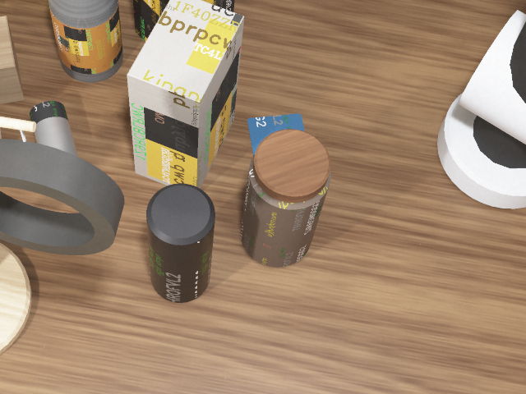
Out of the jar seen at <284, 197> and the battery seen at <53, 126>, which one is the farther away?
the battery
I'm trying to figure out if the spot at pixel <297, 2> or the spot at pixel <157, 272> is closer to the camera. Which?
the spot at pixel <157, 272>
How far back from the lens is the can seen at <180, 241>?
approximately 27.9 in
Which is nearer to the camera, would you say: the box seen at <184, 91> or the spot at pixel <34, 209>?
the spot at pixel <34, 209>
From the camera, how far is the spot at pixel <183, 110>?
approximately 29.4 in
